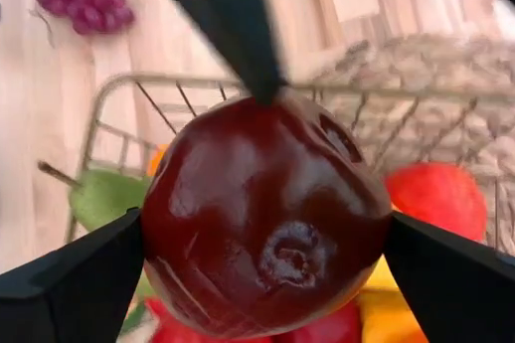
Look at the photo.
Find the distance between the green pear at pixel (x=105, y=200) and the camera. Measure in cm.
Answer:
16.6 centimetres
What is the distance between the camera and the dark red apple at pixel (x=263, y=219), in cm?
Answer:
7.8 centimetres
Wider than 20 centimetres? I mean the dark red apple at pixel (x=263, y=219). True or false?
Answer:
False
